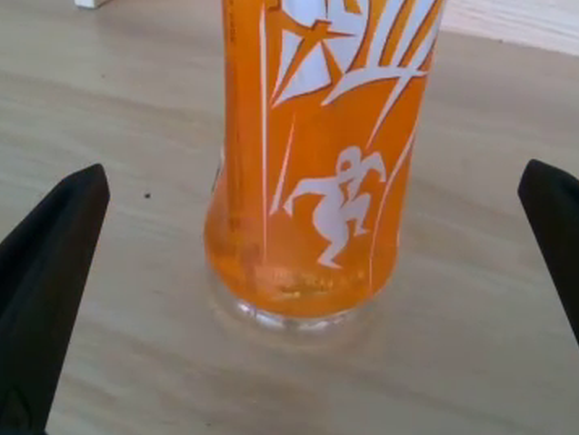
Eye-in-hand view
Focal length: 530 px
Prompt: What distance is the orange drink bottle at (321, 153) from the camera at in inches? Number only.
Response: 5.2

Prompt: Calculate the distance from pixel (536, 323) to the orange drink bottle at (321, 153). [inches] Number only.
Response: 5.0

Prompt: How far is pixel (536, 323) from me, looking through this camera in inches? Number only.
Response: 8.1

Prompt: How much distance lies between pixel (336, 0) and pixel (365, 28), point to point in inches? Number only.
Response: 0.4

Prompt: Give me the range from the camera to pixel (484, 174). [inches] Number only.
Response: 10.9

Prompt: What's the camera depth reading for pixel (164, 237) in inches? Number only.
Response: 8.7

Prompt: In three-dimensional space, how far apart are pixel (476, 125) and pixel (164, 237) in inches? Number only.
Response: 7.7

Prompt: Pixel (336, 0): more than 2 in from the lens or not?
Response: Yes

